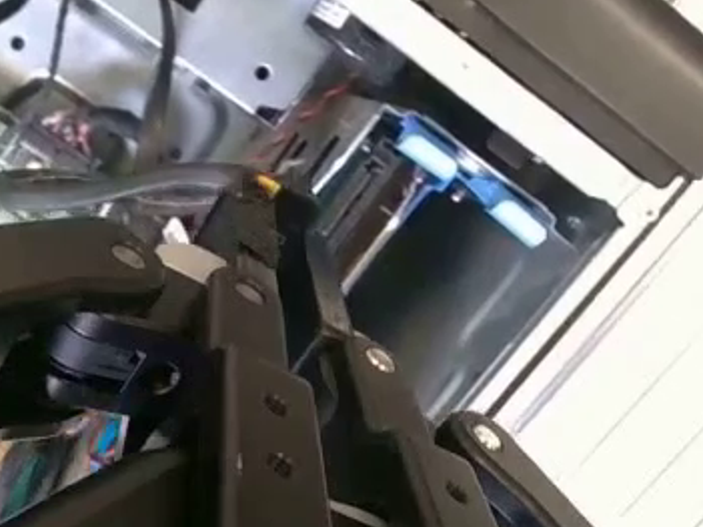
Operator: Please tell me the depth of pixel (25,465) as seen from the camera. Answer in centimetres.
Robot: 28.4cm
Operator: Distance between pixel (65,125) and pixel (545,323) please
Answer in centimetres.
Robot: 21.1cm
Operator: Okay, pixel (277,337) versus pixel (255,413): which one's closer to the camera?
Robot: pixel (255,413)
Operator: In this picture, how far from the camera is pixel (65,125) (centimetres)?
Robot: 31.9cm
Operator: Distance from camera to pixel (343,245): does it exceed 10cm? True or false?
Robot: true
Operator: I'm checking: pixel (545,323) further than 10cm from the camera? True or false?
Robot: true
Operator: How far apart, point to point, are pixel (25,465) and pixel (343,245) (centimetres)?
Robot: 15.8cm
